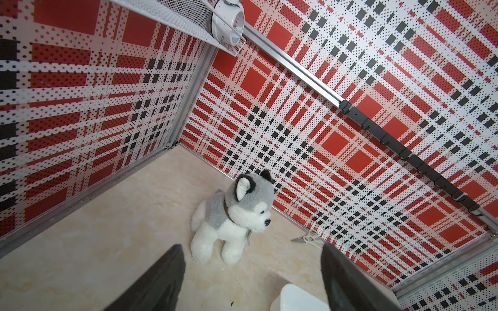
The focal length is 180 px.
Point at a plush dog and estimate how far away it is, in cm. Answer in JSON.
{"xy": [232, 214], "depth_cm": 36.9}
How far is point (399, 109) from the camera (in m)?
0.560
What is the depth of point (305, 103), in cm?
60.4
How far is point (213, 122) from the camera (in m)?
0.686
